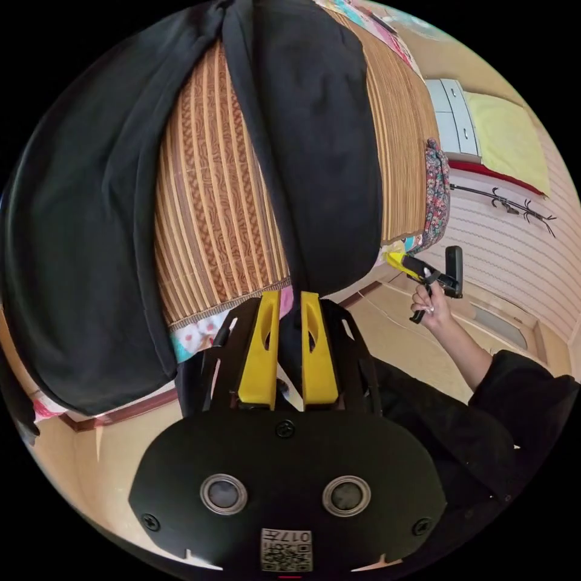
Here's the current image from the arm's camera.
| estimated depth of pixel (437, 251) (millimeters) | 1862 |
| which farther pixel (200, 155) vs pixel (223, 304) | pixel (223, 304) |
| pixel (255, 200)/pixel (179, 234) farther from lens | pixel (255, 200) |
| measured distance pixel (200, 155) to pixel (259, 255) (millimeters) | 130 |
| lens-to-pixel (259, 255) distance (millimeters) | 196 |
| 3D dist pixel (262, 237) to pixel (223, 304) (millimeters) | 92 |
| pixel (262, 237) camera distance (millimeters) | 190 |
